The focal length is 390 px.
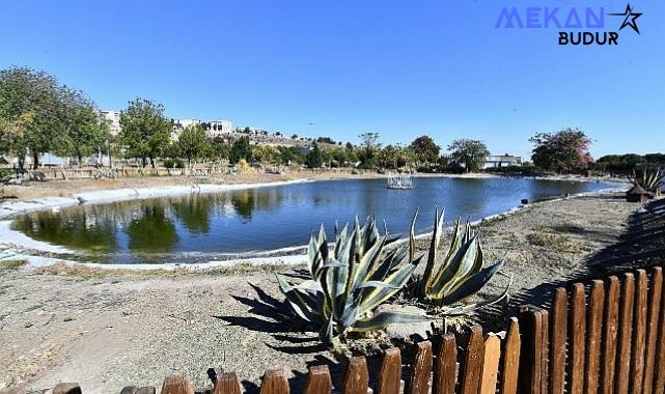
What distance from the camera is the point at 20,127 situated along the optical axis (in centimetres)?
2208

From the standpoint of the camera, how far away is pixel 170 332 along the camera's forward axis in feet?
13.8

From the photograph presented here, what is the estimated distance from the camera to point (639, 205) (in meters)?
18.1

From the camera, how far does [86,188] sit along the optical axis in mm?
28609

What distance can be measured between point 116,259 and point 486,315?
9.96 meters

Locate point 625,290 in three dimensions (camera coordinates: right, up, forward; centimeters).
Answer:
(140, -45, 187)

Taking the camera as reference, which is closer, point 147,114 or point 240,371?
point 240,371

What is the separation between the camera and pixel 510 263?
7223 millimetres

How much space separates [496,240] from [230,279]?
22.8ft

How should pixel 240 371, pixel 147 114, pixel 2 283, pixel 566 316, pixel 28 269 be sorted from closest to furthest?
1. pixel 566 316
2. pixel 240 371
3. pixel 2 283
4. pixel 28 269
5. pixel 147 114

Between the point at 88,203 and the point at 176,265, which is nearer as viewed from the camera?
the point at 176,265

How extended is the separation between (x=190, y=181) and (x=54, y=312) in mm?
35411

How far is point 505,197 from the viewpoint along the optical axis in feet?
108

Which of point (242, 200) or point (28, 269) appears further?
point (242, 200)

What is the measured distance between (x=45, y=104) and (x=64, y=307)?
35502 mm

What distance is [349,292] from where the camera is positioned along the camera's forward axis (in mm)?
3838

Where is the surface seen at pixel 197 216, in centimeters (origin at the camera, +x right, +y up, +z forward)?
(-692, -99, 2008)

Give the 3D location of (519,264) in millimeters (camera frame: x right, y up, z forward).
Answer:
(3417, -1243, 7156)

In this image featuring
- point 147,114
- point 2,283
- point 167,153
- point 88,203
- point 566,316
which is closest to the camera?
point 566,316

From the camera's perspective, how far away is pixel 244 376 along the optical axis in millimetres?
3268

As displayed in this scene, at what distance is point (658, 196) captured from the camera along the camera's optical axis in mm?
21797

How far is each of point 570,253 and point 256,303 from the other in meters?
6.66

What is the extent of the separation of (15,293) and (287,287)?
5236 mm
